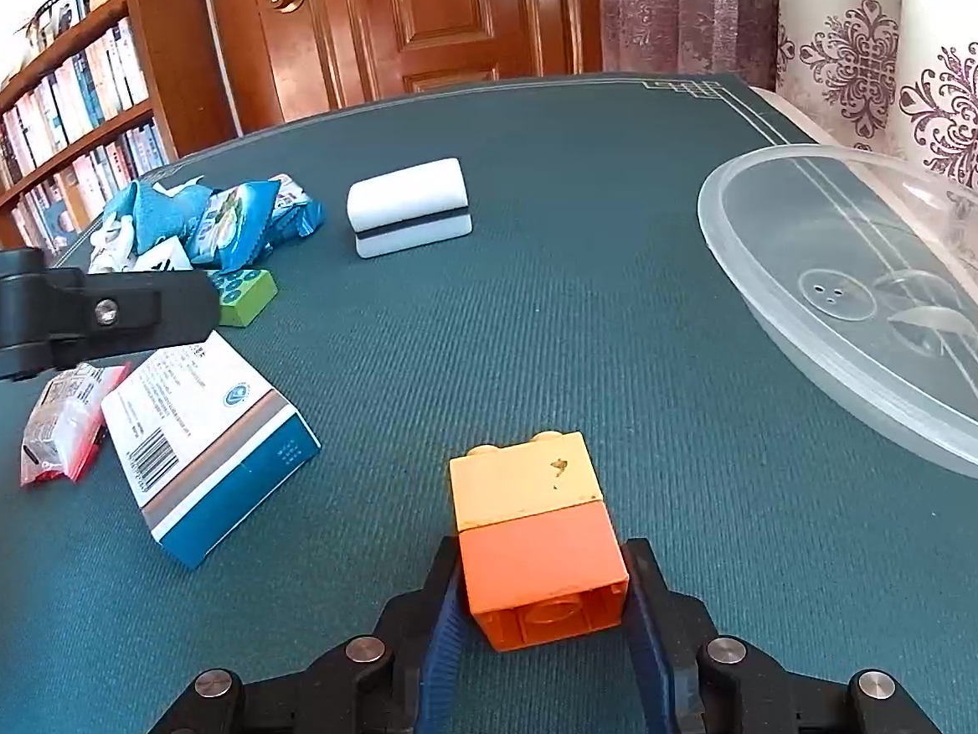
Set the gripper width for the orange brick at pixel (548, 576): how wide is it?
roughly 3.2 cm

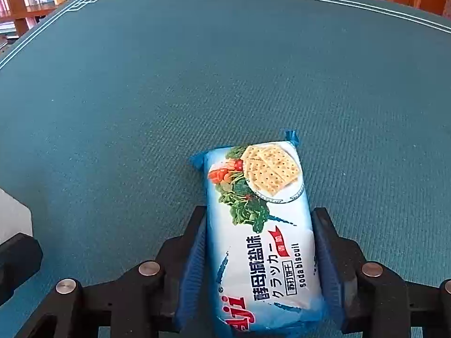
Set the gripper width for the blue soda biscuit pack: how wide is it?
roughly 4.0 cm

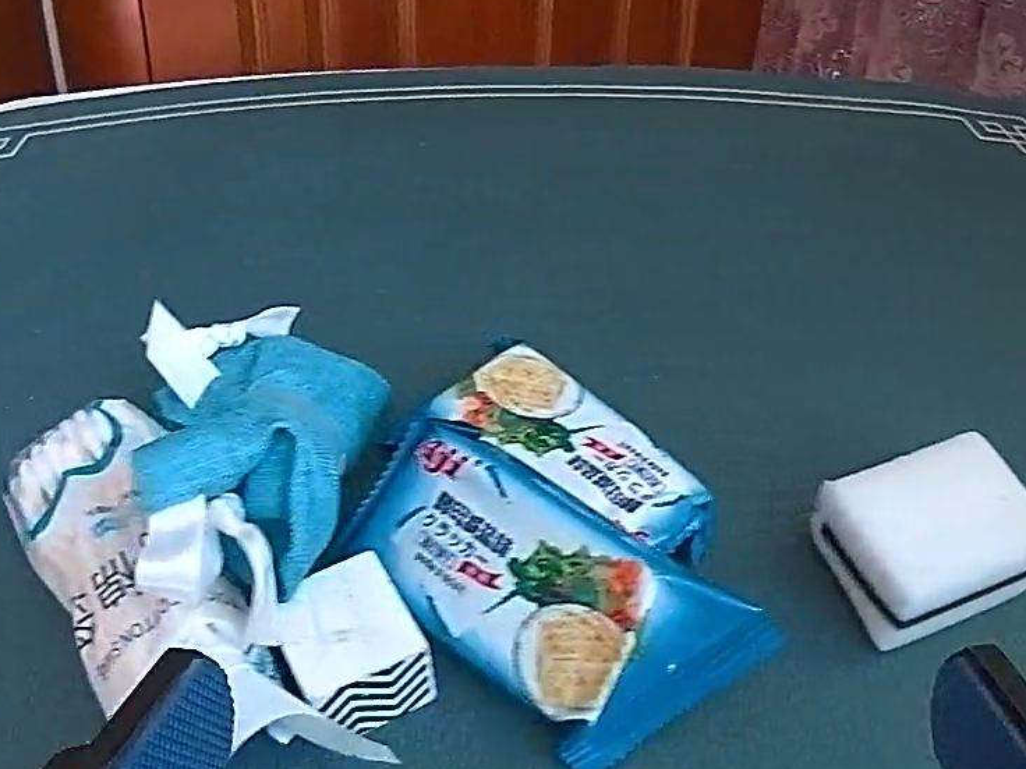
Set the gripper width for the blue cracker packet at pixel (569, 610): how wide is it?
roughly 4.7 cm

